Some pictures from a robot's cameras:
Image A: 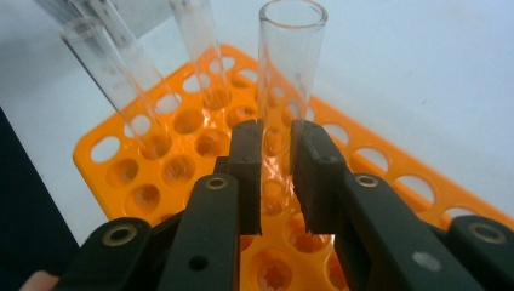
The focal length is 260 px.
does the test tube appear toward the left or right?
left
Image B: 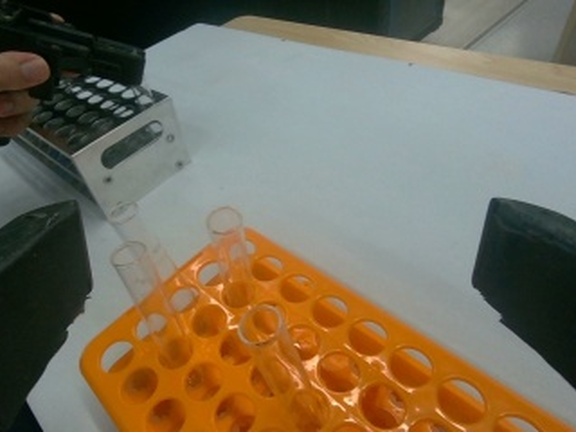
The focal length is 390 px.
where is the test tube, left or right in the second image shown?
left
